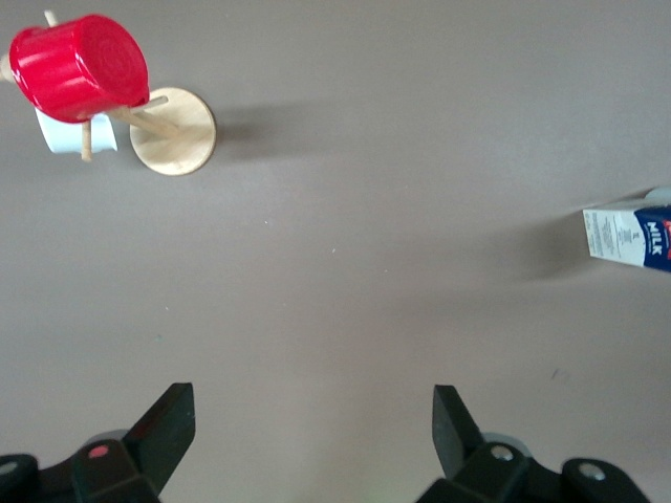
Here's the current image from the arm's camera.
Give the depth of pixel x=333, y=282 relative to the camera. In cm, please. 62 cm
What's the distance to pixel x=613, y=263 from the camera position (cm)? 60 cm
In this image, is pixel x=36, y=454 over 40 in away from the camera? No
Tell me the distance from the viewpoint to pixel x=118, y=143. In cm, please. 60 cm
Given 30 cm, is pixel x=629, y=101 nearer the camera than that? No
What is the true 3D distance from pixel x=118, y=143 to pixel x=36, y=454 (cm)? 53 cm
